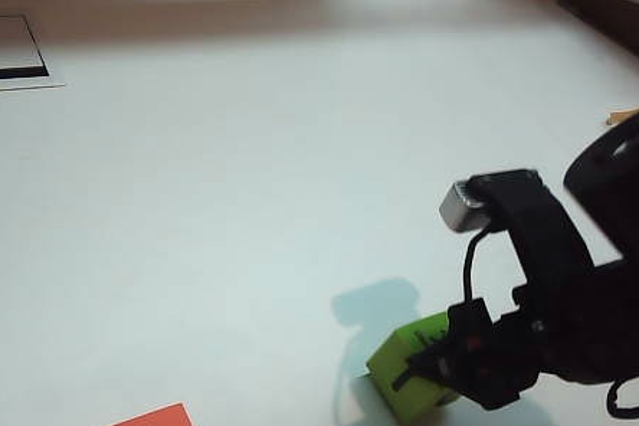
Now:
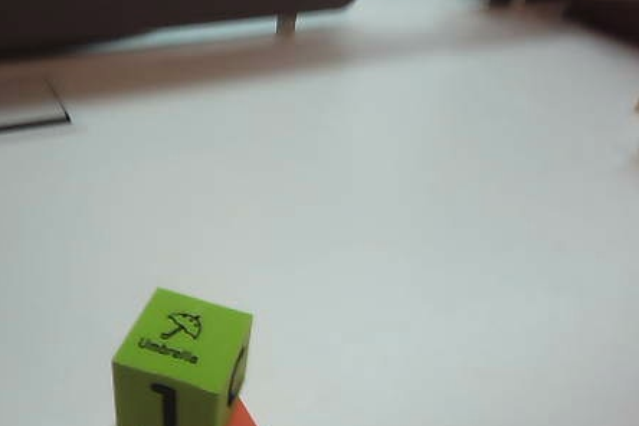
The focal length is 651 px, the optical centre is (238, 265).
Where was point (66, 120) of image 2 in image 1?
[44, 72]
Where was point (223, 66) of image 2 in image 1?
[212, 22]
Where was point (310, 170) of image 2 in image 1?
[286, 162]
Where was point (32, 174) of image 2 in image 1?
[7, 137]
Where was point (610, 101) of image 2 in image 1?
[583, 111]
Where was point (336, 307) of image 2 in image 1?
[293, 320]
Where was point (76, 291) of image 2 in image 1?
[47, 280]
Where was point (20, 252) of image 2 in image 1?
out of view
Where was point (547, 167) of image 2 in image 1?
hidden
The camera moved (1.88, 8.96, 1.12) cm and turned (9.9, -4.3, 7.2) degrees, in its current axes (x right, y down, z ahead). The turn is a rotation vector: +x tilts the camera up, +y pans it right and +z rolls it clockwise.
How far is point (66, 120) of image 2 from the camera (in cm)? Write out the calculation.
In image 1: (44, 72)
Lens distortion: small
Without the rotation = (44, 72) rotated by (-9.9, 4.3, -7.2) degrees = (87, 213)
Disparity in y = 213 - 120 = 93 px
Pixels from centre = 213 - 265 = -52 px
Depth = (focal length * move down - pixels from centre * move ahead) / disparity = (651 * 8.96 - (-52) * 1.12) / 93 = (5832.96 - (-58.24)) / 93 = 5891.2 / 93 = 63.3 cm
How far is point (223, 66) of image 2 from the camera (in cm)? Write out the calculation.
In image 1: (212, 22)
Lens distortion: small
Without the rotation = (212, 22) rotated by (-9.9, 4.3, -7.2) degrees = (239, 145)
Disparity in y = 145 - 66 = 79 px
Pixels from centre = 145 - 265 = -120 px
Depth = (focal length * move down - pixels from centre * move ahead) / disparity = (651 * 8.96 - (-120) * 1.12) / 79 = (5832.96 - (-134.4)) / 79 = 5967.36 / 79 = 75.5 cm
